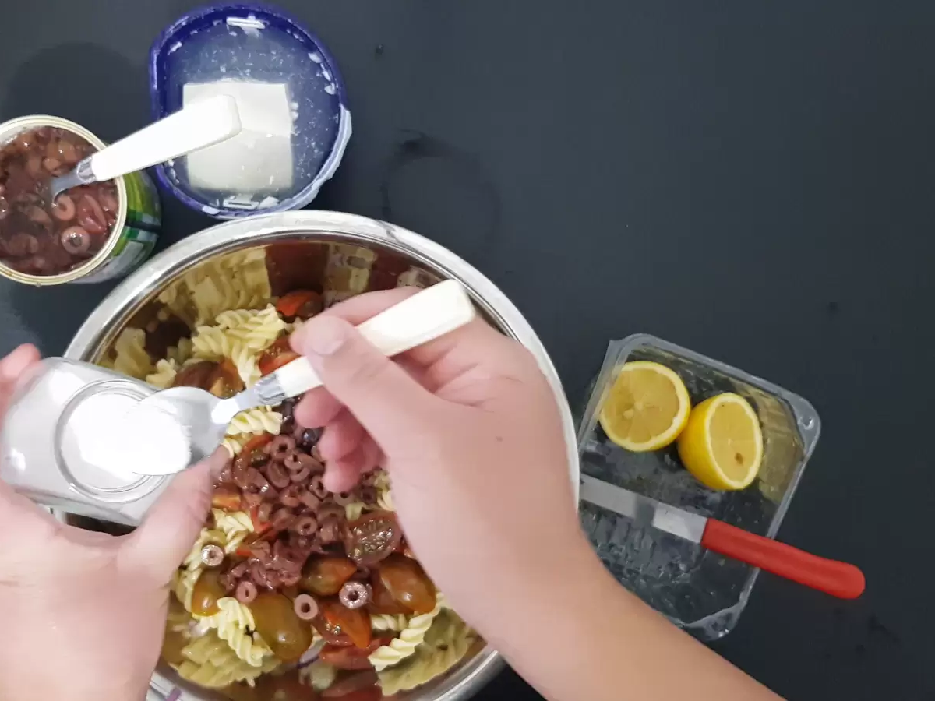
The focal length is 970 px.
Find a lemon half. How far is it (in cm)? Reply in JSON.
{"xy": [723, 443], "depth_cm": 61.4}
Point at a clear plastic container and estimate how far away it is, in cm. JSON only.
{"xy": [668, 481], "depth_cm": 65.6}
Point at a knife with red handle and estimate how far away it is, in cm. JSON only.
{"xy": [729, 540], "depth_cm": 59.7}
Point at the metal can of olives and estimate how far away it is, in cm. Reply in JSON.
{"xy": [120, 237], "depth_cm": 56.2}
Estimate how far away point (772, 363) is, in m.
0.657
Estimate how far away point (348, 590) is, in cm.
58.7
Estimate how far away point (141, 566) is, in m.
0.488
